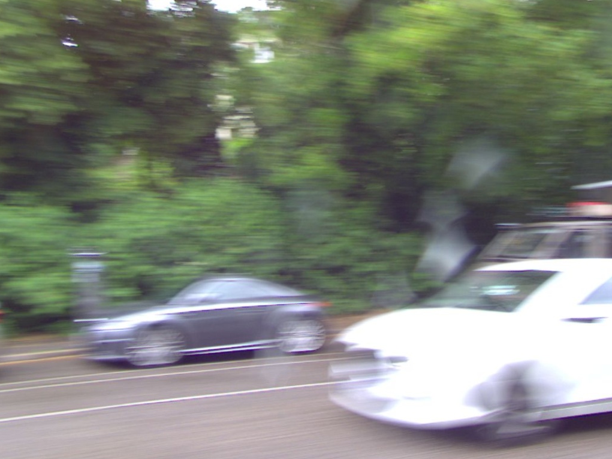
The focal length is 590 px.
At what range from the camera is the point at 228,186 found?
560 inches

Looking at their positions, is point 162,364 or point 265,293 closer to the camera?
point 162,364

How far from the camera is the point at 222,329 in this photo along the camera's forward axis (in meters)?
9.17

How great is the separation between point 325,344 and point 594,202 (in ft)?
20.5

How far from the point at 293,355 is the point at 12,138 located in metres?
8.44

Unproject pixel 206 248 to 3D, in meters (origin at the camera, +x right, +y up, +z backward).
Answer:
(-2.25, -0.43, -13.08)

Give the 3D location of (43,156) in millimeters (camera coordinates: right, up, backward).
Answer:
(-6391, 1713, -14119)

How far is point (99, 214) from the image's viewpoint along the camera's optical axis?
14.5 m

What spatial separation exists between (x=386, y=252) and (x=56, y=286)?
7933 mm

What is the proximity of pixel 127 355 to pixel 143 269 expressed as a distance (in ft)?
12.9

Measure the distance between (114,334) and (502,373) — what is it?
18.4ft

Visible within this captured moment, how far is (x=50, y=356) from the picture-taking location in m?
9.03

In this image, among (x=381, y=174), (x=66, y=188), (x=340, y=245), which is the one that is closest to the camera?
(x=66, y=188)

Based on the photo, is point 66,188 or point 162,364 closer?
point 162,364

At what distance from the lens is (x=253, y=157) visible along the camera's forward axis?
1641 cm

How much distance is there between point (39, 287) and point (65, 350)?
1.83m

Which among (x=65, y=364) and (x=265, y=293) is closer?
(x=65, y=364)

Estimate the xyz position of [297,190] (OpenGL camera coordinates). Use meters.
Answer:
(-0.26, 0.94, -15.43)

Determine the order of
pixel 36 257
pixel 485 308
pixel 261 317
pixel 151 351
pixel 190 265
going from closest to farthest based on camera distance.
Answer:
1. pixel 485 308
2. pixel 151 351
3. pixel 261 317
4. pixel 36 257
5. pixel 190 265

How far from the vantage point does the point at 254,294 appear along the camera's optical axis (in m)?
9.58

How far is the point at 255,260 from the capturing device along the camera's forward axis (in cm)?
1363

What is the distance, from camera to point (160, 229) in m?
12.6

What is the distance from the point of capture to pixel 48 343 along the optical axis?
9.76 meters
